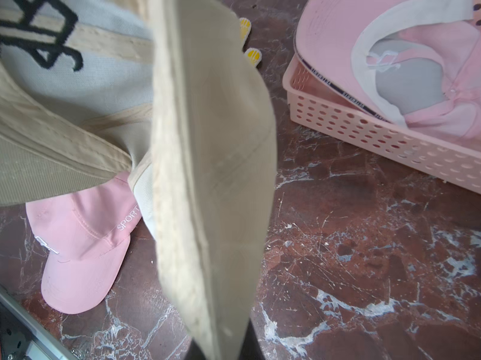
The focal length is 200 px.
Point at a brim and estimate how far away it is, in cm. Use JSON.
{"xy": [76, 283], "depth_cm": 32.8}
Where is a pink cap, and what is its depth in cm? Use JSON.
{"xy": [84, 223], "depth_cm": 27.4}
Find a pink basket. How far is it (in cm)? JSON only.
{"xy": [338, 119], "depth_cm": 25.1}
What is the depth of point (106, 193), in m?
0.290
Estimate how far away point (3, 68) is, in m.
0.103
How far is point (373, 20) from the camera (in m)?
0.250
